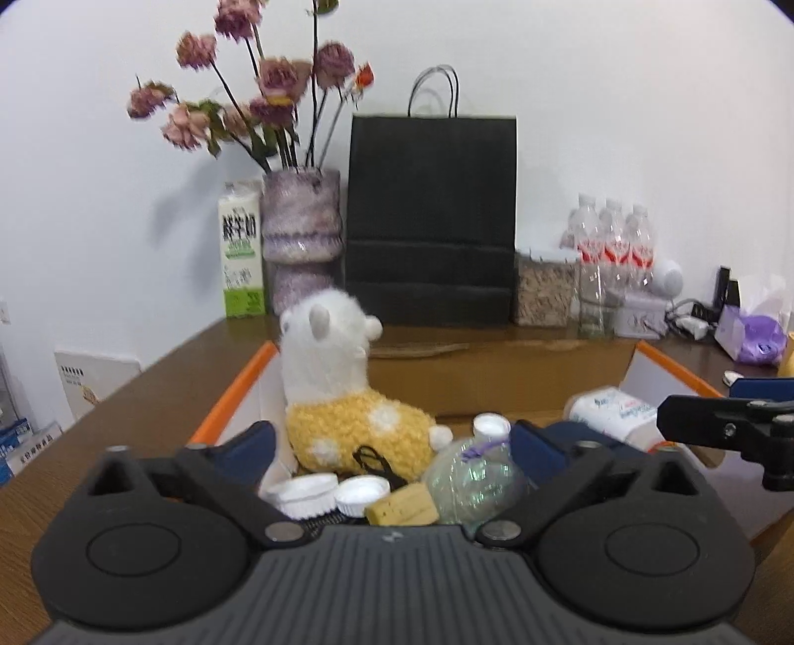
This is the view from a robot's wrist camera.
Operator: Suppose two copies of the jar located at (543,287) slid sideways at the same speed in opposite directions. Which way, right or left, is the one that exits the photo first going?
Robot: Right
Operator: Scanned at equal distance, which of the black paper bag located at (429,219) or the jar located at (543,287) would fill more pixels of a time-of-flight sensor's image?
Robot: The black paper bag
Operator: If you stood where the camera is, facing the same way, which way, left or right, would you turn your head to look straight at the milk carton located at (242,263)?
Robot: Left
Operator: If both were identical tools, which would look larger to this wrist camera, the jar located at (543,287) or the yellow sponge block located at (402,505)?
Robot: The yellow sponge block
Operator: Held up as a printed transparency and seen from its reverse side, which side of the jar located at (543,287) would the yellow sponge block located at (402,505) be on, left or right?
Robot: Right
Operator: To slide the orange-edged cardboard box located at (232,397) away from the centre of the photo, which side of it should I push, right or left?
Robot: Right
